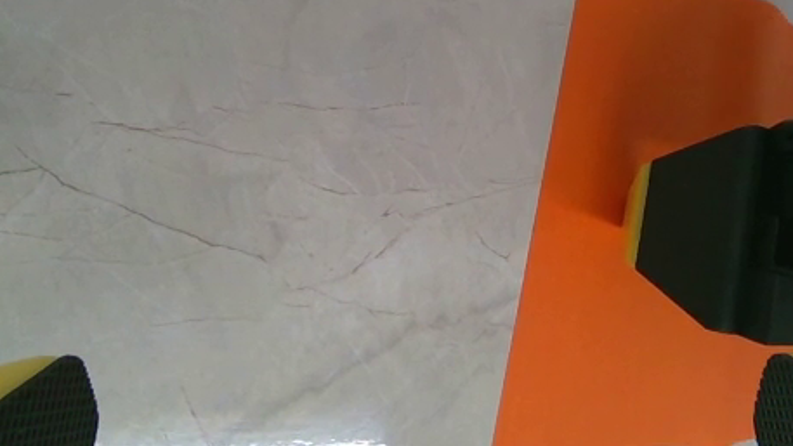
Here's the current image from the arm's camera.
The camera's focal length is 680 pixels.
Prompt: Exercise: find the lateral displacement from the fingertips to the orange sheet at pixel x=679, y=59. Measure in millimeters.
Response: 103 right

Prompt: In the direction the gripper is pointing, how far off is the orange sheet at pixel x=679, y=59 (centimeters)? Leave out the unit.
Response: 18.6

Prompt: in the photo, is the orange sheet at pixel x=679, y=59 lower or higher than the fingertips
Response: higher

